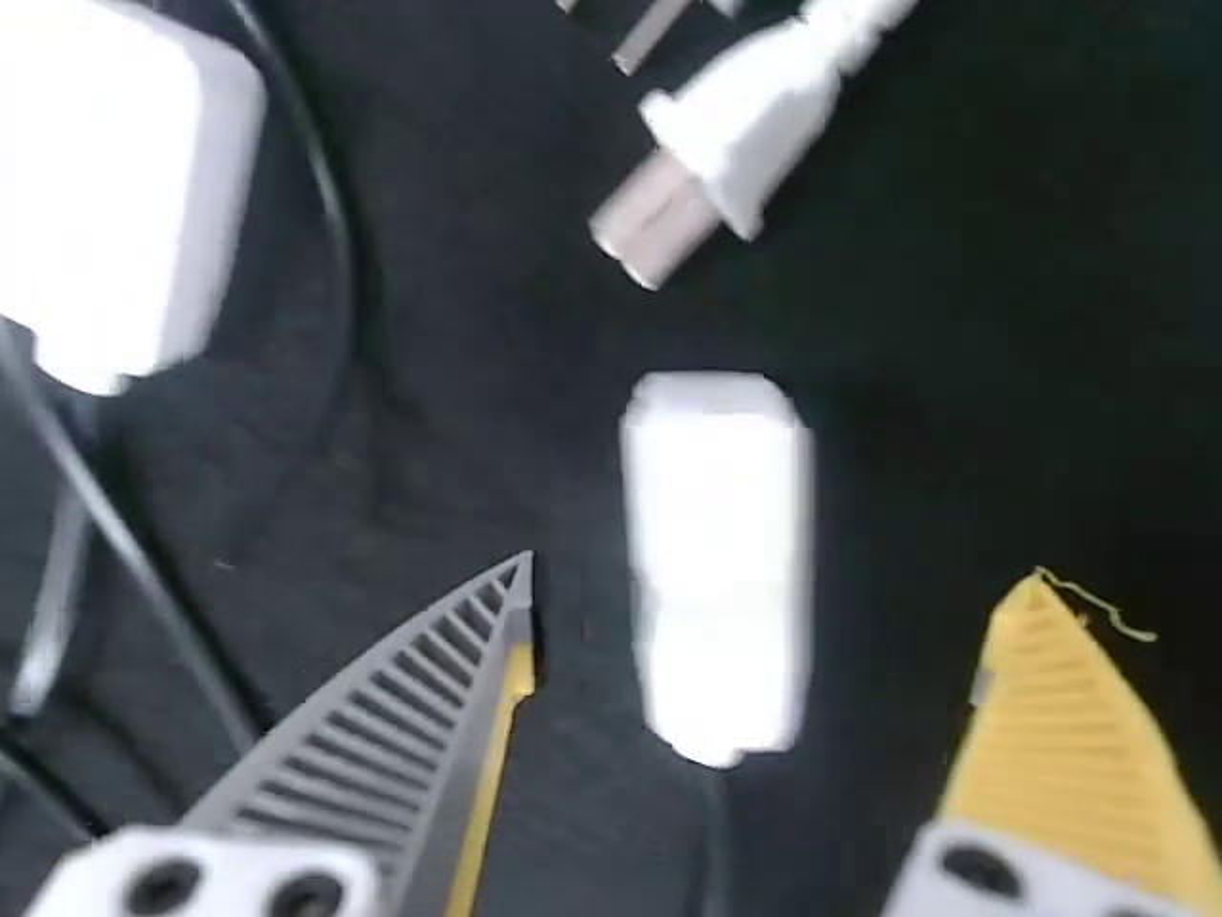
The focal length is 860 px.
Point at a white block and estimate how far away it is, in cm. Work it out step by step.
Location: (718, 554)
Edges: (717, 373), (717, 768)
Size in the image = 768 - 373 = 395 px
True size: about 7.1 cm
Distance from the camera = focal length * true size / size in the image = 860 * 7.1 / 395 = 15.5 cm
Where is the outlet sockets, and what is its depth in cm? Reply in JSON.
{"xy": [115, 213], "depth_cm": 13.7}
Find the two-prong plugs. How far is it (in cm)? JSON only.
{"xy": [747, 142], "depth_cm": 13.6}
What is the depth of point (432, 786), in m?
0.088
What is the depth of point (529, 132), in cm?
14.3
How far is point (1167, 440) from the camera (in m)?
0.137
